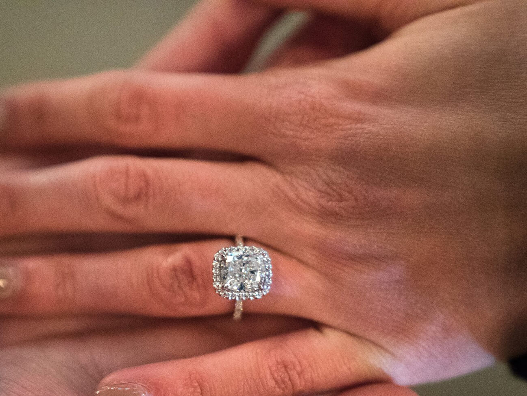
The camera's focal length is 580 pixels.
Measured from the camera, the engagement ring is 12.4 centimetres away.
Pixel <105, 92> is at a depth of 14.0 centimetres.
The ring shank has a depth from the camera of 12.6 centimetres.
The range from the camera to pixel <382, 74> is 12.5 centimetres.
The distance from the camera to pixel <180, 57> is 15.5 centimetres.
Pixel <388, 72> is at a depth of 12.4 centimetres.
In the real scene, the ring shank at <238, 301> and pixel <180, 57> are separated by 7.1 centimetres, point to point.
